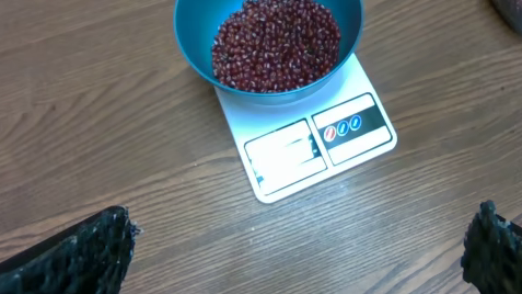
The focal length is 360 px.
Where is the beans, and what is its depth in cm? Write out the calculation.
Location: (275, 42)
Edges: (215, 42), (339, 42)
Span in pixels = 339 - 215 = 124 px
Physical span: about 12.6 cm
Depth = focal length * physical span / span in pixels = 360 * 12.6 / 124 = 36.6 cm
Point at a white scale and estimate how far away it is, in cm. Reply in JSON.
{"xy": [321, 140], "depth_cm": 35.5}
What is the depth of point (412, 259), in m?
0.331
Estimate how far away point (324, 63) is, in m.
0.347
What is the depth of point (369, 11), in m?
0.437
